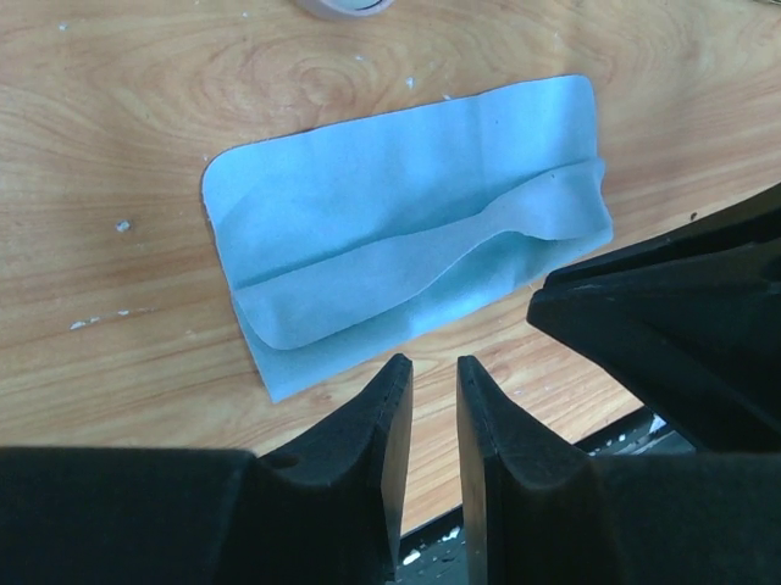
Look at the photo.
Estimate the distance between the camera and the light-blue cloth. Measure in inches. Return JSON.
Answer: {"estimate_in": 6.3}
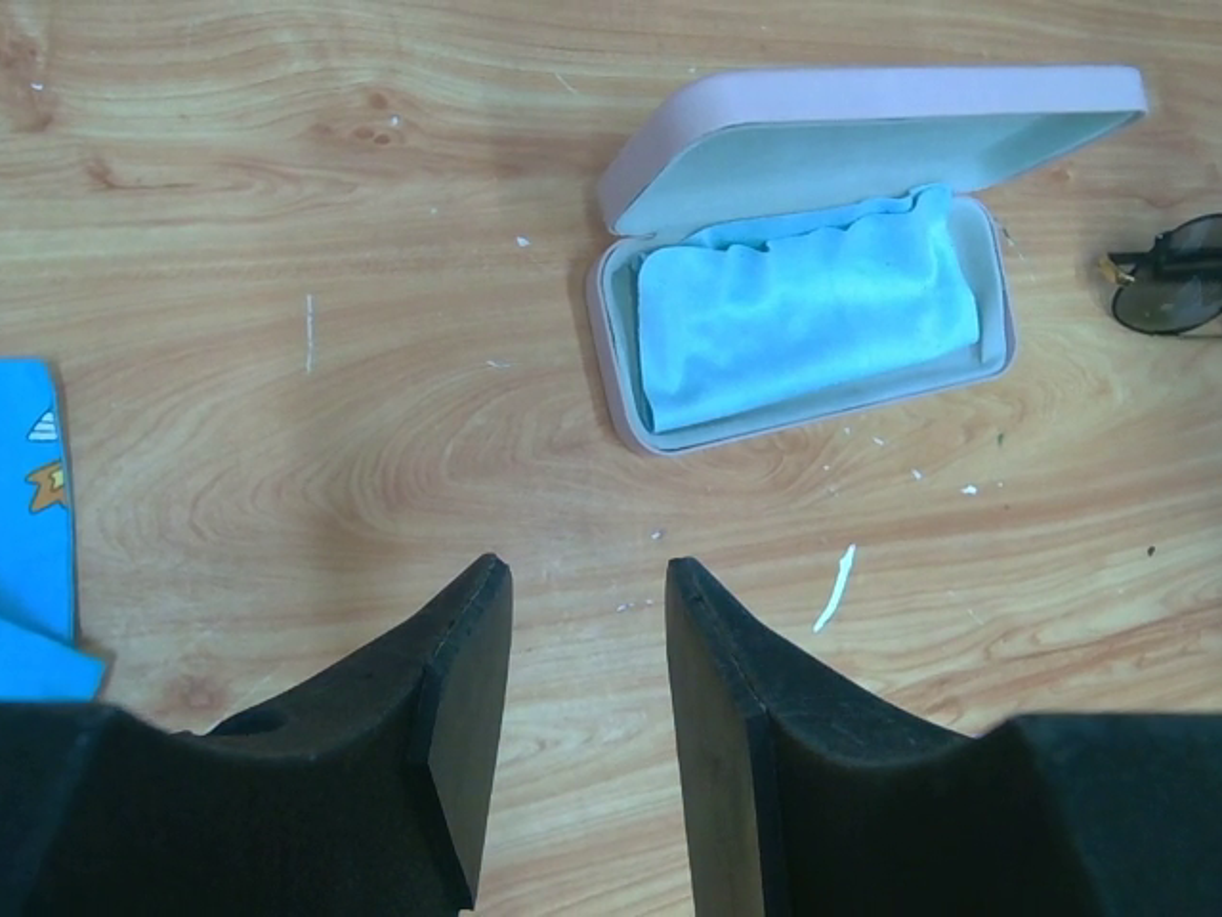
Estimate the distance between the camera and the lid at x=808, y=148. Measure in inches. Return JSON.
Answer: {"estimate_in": 8.9}
